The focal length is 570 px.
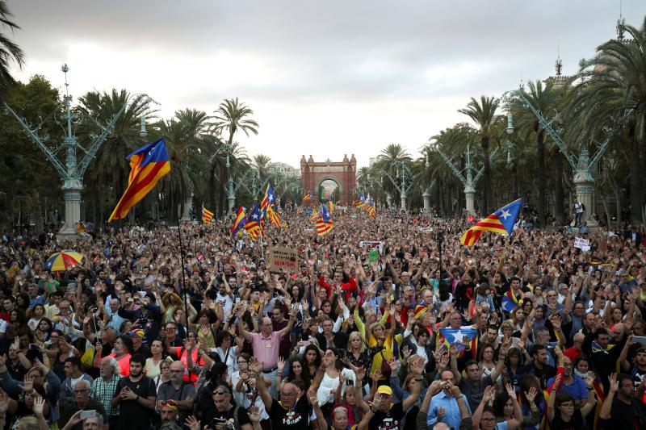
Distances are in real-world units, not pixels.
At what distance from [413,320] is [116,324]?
13.9 feet

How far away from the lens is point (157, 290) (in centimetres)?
1003

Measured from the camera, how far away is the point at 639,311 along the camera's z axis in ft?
27.5

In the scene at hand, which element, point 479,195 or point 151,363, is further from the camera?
point 479,195

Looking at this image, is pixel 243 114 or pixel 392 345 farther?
pixel 243 114

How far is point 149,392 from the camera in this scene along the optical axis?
5203 mm

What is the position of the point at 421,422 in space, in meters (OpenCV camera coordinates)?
(0.85, 1.78, 4.87)

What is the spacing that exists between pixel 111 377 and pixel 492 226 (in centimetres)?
1031

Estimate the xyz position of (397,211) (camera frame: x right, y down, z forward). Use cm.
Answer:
(911, -39, 6919)

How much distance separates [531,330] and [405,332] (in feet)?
5.39

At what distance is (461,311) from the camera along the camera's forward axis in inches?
375

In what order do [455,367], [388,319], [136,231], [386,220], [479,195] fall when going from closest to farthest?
[455,367] → [388,319] → [136,231] → [386,220] → [479,195]

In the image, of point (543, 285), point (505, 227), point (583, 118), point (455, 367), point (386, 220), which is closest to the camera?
point (455, 367)

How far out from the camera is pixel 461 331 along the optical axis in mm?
6609

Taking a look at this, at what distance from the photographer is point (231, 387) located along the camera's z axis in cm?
566

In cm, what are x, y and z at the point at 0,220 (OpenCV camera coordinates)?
(-1919, 34, 3375)

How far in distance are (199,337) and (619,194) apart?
49.7 metres

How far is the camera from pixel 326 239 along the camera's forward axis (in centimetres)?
2558

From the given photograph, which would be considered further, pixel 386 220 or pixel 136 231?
pixel 386 220

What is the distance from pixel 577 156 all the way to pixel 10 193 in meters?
33.7

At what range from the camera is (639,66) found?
2023 centimetres

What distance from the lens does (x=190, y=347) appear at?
5910 millimetres

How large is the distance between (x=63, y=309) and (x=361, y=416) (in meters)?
5.09
